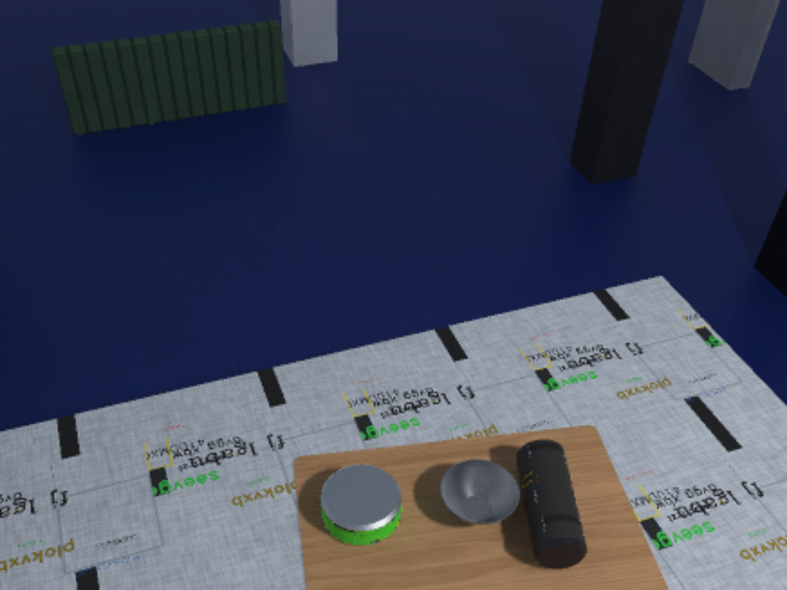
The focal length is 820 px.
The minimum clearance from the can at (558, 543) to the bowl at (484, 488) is 0.6 cm.
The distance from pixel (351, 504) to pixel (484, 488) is 15.2 cm.
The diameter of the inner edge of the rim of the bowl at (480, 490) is 8.0 cm.
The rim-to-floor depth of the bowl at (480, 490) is 3.2 cm.
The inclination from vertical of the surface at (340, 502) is 90 degrees.
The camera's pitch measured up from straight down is 50 degrees.
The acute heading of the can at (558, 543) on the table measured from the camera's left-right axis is 88 degrees.
